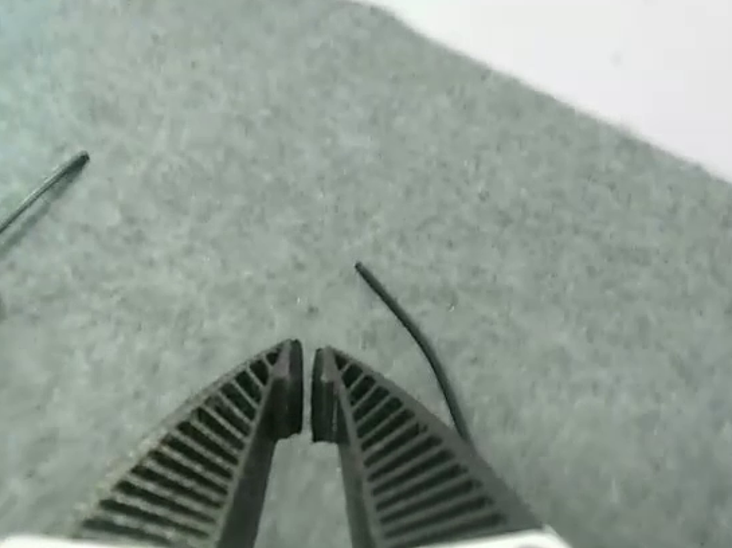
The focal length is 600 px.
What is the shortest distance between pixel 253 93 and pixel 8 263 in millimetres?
171

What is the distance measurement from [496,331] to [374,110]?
6.45 inches

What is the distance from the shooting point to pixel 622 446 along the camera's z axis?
26.7cm

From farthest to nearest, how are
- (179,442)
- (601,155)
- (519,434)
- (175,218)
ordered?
(601,155), (175,218), (519,434), (179,442)

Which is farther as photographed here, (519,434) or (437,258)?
(437,258)

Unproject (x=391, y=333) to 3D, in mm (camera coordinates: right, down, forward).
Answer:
(12, 28, 288)

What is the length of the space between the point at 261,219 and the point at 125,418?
4.73 inches

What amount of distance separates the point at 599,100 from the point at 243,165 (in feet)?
0.738

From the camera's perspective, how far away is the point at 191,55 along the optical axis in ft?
1.284

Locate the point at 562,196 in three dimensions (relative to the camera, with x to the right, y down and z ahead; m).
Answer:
(0.112, -0.044, 0.350)

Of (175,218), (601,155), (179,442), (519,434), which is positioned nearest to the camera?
(179,442)

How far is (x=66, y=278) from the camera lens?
0.289 meters

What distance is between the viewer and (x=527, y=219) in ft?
1.107

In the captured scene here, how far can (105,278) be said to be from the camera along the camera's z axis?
291 mm

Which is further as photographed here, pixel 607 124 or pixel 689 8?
pixel 607 124

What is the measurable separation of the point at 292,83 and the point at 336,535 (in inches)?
10.60

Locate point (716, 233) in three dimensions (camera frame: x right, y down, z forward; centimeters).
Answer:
(19.6, -2.3, 34.4)

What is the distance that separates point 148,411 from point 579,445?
7.30 inches

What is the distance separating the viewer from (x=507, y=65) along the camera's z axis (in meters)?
0.404

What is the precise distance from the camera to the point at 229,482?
90 millimetres

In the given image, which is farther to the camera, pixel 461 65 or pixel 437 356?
pixel 461 65

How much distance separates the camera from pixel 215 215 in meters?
0.319

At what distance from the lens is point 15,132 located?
34.0 centimetres
